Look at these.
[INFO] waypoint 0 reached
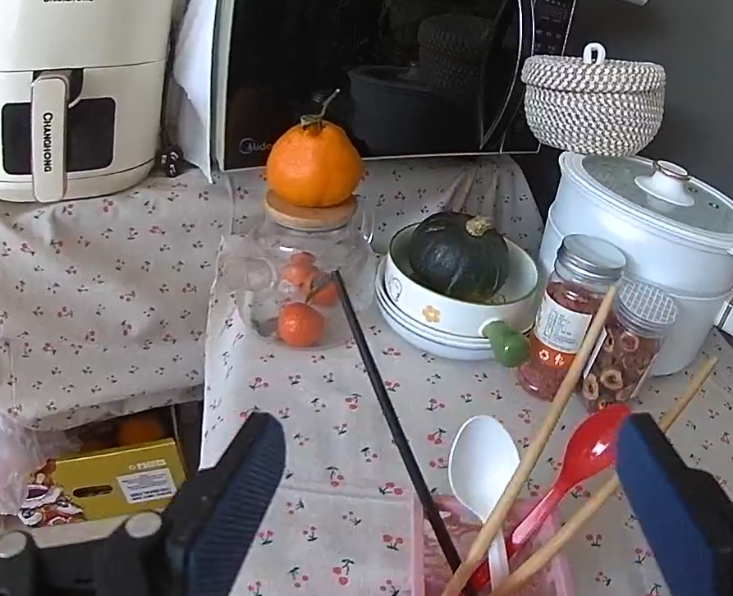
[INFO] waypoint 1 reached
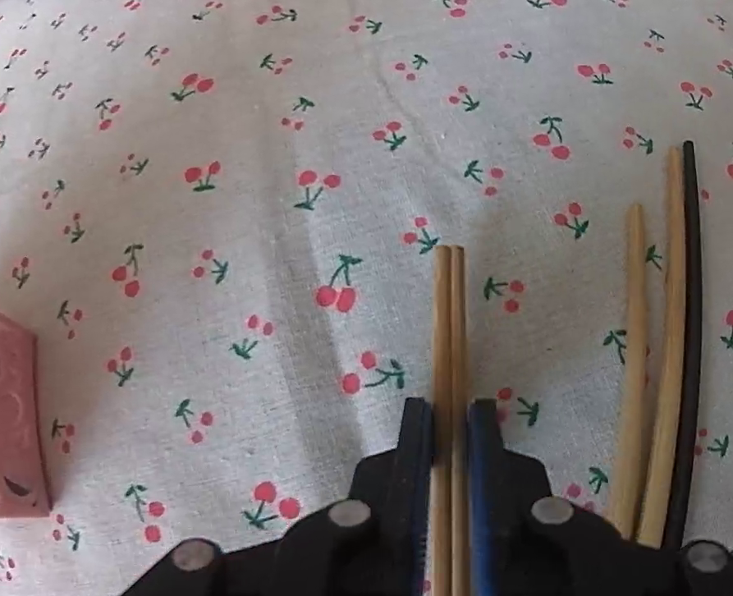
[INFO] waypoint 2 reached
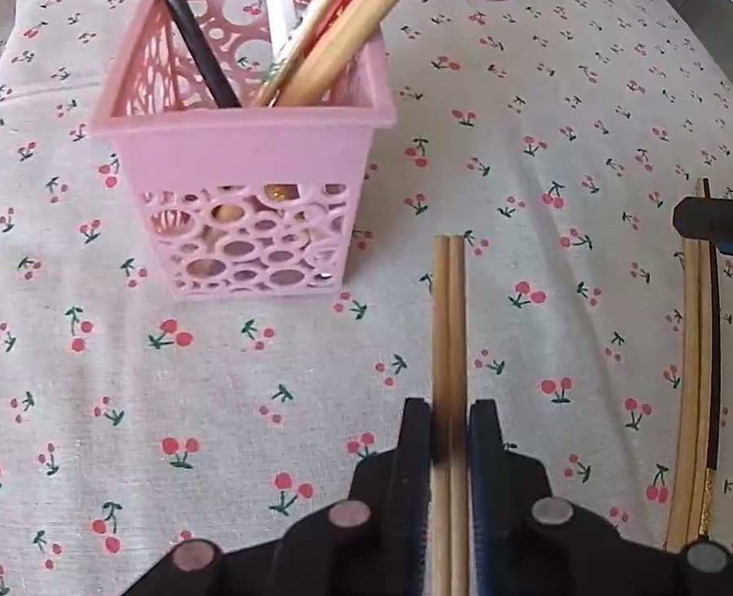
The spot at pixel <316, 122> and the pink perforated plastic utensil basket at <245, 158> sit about 2.3cm from each other.
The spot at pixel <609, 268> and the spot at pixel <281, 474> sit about 17.9cm from each other.
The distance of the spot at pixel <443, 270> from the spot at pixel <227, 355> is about 9.3cm.
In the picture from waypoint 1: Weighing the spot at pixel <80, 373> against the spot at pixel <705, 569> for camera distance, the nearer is the spot at pixel <705, 569>.
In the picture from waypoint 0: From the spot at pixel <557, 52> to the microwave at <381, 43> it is 26.8cm.
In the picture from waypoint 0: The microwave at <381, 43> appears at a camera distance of 48.5cm.
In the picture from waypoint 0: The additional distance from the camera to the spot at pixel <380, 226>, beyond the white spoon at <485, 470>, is 43.6cm.
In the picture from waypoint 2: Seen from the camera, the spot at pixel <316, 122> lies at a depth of 11.4cm.
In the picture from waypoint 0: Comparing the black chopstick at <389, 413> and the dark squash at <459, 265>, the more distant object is the dark squash.
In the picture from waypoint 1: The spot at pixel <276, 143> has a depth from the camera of 16.7cm.
